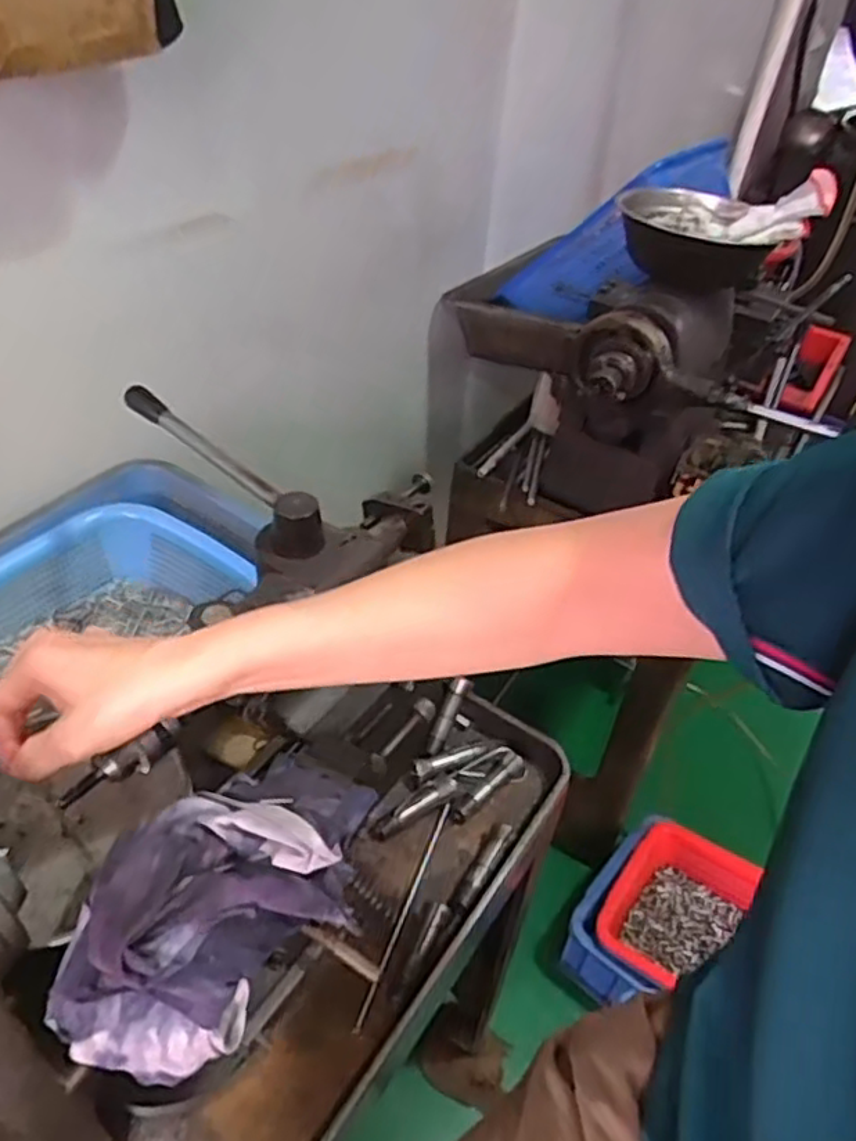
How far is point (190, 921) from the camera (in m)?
0.375
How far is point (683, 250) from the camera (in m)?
0.818
